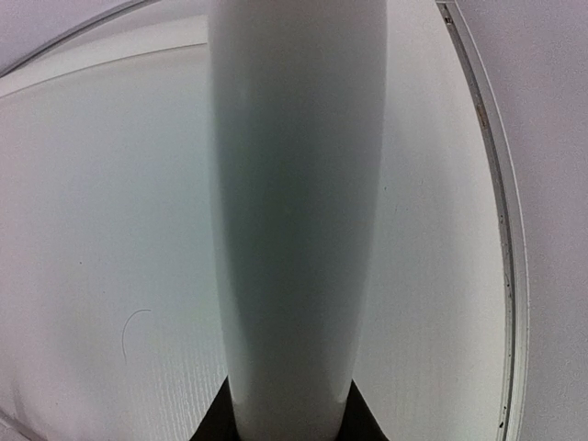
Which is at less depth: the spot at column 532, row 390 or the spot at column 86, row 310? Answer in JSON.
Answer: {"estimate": "spot at column 532, row 390"}
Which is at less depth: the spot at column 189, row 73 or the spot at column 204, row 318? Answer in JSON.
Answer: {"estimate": "spot at column 204, row 318"}
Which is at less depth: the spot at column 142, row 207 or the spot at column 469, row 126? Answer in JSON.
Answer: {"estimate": "spot at column 469, row 126"}
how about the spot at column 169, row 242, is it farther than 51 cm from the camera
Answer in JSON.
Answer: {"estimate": false}
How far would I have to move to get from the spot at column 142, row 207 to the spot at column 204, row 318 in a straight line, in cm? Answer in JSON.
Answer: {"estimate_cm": 9}
